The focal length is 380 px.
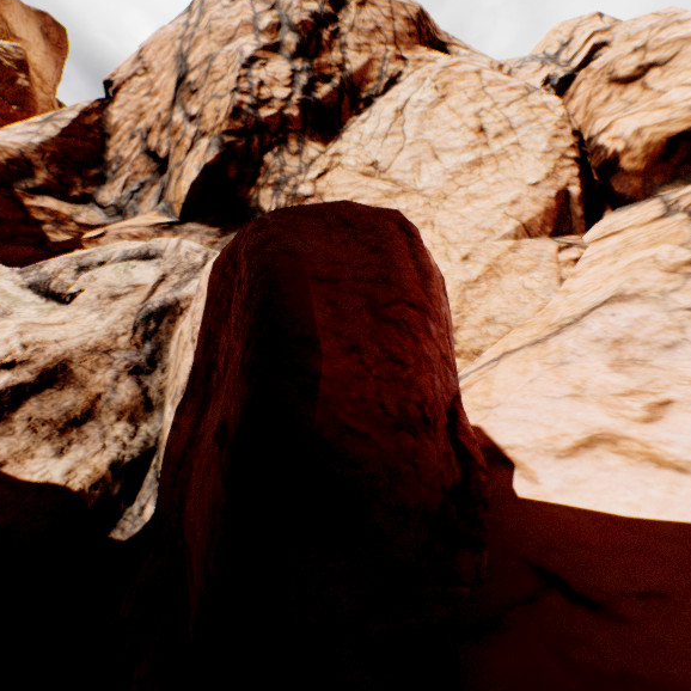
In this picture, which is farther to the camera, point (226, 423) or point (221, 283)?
point (221, 283)

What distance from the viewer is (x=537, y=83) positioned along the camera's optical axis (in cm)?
1871

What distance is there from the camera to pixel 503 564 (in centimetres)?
333

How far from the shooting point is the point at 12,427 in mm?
3962

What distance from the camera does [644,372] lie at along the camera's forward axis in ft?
20.2

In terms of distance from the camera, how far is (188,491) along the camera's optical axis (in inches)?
109

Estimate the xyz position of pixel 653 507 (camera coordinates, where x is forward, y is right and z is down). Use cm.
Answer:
(350, 279, 147)

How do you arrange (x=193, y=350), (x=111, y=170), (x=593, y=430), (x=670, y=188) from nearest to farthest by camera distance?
(x=193, y=350) < (x=593, y=430) < (x=670, y=188) < (x=111, y=170)

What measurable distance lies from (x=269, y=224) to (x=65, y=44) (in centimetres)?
7971

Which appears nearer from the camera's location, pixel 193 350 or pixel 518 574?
pixel 518 574

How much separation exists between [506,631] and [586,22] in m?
27.7

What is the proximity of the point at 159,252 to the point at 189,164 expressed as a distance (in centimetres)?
1131

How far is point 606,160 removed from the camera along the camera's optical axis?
13.4 metres

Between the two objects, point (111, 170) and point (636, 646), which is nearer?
point (636, 646)

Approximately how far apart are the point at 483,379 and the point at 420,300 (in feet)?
19.0

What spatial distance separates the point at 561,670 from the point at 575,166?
15.9 m

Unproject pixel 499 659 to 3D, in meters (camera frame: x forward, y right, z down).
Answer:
(2.66, 1.05, 2.14)

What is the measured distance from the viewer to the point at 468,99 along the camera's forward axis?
53.7 feet

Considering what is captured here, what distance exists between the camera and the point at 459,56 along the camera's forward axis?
2025 centimetres

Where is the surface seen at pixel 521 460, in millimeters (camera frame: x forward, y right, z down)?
(4585, 2102, 1371)

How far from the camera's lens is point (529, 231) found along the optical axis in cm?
1189

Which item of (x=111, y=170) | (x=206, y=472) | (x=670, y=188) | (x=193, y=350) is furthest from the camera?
(x=111, y=170)

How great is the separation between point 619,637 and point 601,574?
50 cm
